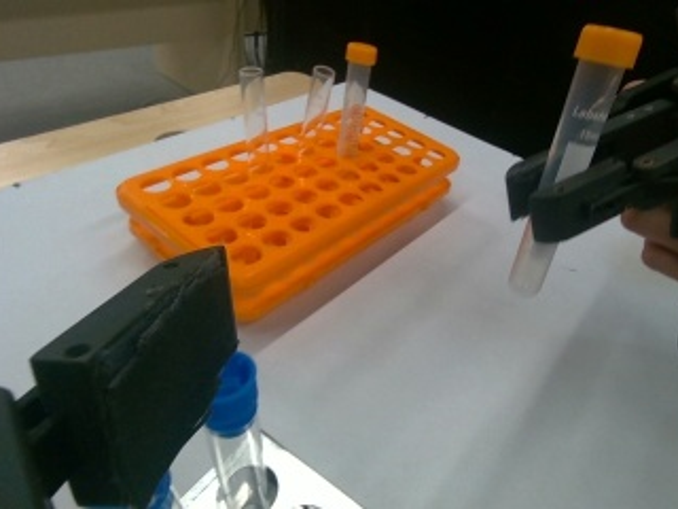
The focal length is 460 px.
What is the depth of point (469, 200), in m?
0.444
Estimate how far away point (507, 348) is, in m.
0.311
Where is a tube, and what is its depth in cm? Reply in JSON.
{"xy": [607, 49], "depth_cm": 15.8}
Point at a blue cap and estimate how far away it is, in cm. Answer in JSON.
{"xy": [236, 401], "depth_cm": 10.5}
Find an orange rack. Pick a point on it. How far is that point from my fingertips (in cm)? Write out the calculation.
Where the fingertips would meet: pixel (449, 262), depth ≈ 11.2 cm
Orange rack: pixel (295, 206), depth ≈ 30.5 cm
Ahead = object depth - fingertip depth = 30.5 - 11.2 = 19.3 cm
Right of the fingertips ≈ -8.5 cm
Down from the fingertips ≈ -3.4 cm
Total distance = √(ahead² + right² + down²) = √(19.3² + (-8.5)² + (-3.4)²) = 21.4 cm
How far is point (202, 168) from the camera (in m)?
0.319
